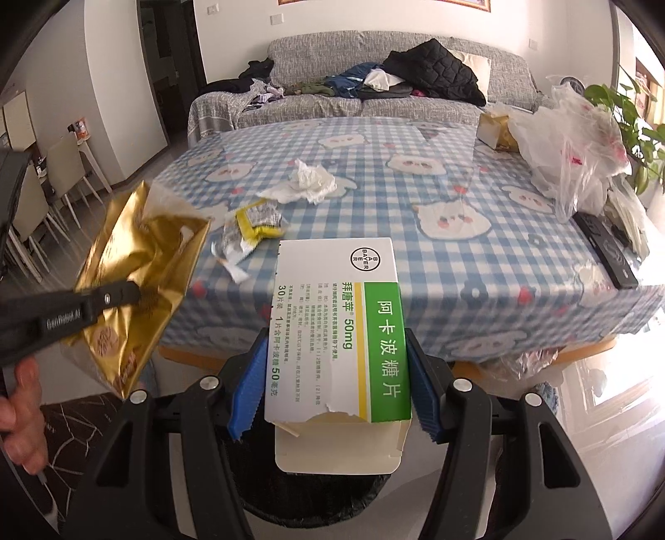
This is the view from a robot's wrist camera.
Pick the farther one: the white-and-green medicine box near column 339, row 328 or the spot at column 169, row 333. spot at column 169, row 333
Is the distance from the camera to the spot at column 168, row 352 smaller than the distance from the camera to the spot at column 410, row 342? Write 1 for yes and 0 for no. 0
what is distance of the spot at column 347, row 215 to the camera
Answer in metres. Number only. 0.303
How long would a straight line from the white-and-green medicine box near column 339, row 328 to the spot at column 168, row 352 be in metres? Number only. 0.594
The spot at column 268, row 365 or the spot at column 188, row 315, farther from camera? spot at column 188, row 315
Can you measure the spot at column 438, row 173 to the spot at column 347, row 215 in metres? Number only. 0.186
